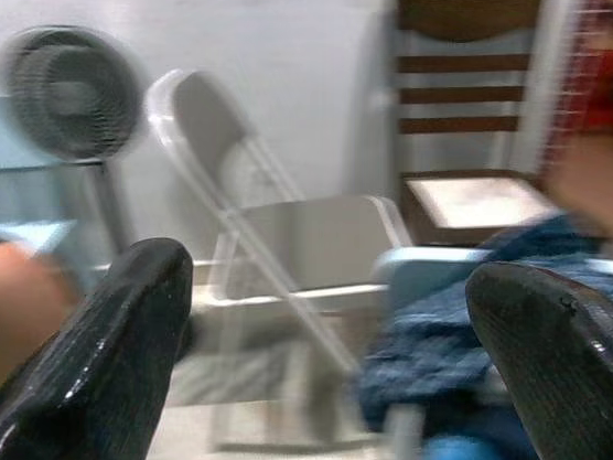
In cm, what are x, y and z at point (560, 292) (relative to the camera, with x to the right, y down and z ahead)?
(4.3, 1.1, 7.6)

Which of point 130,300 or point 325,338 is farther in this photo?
point 325,338

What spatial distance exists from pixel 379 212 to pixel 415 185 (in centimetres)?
17.2

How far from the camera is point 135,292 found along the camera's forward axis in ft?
0.239

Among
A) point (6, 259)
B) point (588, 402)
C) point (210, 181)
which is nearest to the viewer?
point (588, 402)

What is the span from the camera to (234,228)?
71.0 centimetres

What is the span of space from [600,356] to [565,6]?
1.400 m

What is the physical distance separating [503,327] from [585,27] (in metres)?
1.392

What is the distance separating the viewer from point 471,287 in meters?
0.104

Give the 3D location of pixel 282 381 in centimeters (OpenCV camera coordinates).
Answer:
(-6.3, 39.5, 116.7)

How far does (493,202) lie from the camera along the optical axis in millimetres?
1056

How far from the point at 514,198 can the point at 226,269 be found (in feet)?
2.285

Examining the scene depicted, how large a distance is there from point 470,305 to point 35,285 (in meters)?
0.527

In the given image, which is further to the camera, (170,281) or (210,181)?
(210,181)

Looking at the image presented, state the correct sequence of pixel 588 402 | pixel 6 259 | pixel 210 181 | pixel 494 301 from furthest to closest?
pixel 210 181
pixel 6 259
pixel 494 301
pixel 588 402

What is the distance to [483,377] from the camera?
35.4 cm

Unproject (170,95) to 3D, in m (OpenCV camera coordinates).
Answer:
(-0.224, -0.221, 0.744)

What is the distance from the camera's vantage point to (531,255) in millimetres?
437

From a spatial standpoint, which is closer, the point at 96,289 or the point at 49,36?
the point at 96,289

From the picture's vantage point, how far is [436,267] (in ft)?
1.574

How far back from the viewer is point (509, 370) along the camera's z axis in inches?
3.42

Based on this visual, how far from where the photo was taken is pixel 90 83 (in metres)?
0.868

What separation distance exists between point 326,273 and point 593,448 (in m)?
0.792
